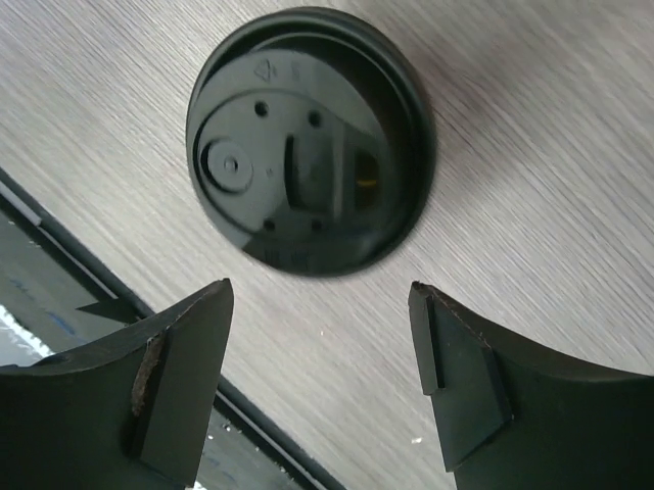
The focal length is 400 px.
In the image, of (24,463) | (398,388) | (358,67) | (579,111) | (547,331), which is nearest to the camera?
(24,463)

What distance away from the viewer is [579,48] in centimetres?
17.1

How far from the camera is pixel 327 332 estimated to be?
279mm

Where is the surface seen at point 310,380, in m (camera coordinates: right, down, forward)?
(-0.014, 0.103, 0.304)

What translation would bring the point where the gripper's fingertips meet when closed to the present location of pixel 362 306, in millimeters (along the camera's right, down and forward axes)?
(25, 23, 112)

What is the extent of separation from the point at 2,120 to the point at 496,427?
36.8 cm

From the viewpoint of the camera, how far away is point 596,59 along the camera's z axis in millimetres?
171

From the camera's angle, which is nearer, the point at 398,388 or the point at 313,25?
the point at 313,25

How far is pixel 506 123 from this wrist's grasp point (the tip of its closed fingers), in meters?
0.124

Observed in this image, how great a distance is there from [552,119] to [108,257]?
0.317m

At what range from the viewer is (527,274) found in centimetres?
21.9

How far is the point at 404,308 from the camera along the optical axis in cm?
25.3

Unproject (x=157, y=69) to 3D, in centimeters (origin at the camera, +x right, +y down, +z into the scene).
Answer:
(-10.1, -10.4, 23.6)

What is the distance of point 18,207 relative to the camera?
13.25 inches

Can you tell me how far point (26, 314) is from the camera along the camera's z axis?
38.0 centimetres

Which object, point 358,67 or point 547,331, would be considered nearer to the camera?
point 358,67

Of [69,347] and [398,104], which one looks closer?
[398,104]

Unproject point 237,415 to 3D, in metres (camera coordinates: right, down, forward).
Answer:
(-0.084, 0.157, 0.366)

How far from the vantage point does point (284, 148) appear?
0.393 feet

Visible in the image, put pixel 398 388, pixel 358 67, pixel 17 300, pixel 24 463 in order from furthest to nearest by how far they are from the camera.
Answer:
1. pixel 17 300
2. pixel 398 388
3. pixel 358 67
4. pixel 24 463

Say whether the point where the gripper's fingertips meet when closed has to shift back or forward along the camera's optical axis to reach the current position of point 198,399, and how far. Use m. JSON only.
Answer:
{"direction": "back", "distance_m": 0.035}

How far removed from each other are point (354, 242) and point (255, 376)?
232 millimetres

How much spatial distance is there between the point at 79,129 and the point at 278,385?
23.7cm

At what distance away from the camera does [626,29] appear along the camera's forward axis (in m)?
0.164

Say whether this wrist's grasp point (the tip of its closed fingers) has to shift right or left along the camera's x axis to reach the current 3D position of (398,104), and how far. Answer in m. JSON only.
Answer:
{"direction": "right", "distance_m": 0.022}

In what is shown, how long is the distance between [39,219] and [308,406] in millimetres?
273

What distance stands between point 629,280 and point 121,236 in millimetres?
329
